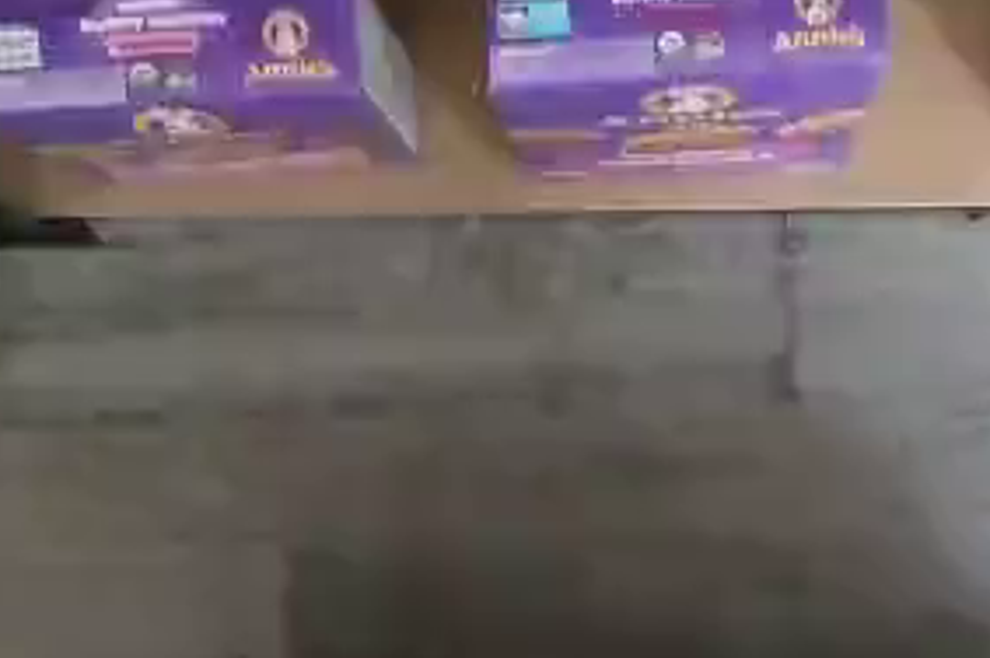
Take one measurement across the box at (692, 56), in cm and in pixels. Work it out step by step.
Actual size ≈ 13.5 cm
Edges: (490, 62), (885, 51)
Size in pixels = √((885 - 490)² + (62 - 51)²) = 395 px
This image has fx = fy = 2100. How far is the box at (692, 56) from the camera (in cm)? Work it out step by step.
Distance from the camera = focal length × actual size / size in pixels = 2100 × 13.5 / 395 = 71.8 cm
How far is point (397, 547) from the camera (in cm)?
100.5
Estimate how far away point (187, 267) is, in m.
1.008
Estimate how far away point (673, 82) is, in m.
0.728
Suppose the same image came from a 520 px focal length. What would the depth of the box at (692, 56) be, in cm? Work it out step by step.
Distance from the camera = focal length × actual size / size in pixels = 520 × 13.5 / 395 = 17.8 cm
